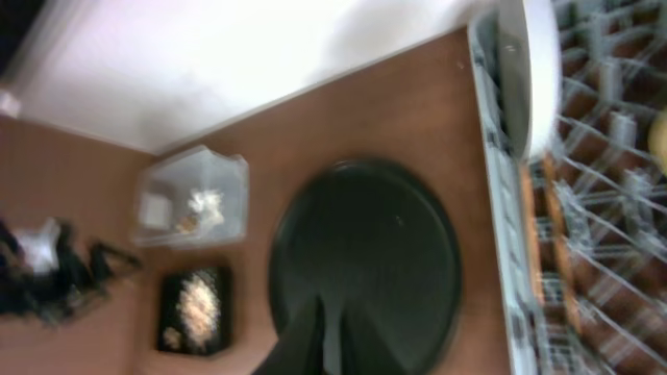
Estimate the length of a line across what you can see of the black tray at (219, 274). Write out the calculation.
Real size ≈ 18.7 cm
Opposite edges: (192, 354), (197, 269)
Apparent size = √((197 - 192)² + (354 - 269)²) = 85 px
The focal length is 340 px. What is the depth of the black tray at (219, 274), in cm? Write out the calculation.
Depth = focal length · real size / apparent size = 340 · 18.7 / 85 = 74.8 cm
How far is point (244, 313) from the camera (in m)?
0.683
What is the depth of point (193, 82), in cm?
68.4
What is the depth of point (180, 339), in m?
0.782
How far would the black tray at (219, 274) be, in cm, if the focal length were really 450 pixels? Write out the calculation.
Depth = focal length · real size / apparent size = 450 · 18.7 / 85 = 99.0 cm
